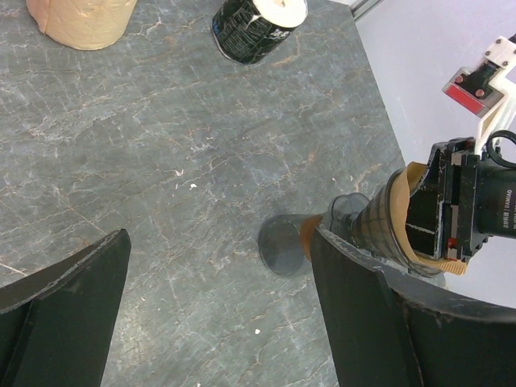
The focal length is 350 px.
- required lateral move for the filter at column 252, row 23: right
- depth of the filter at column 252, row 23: 0.472 m
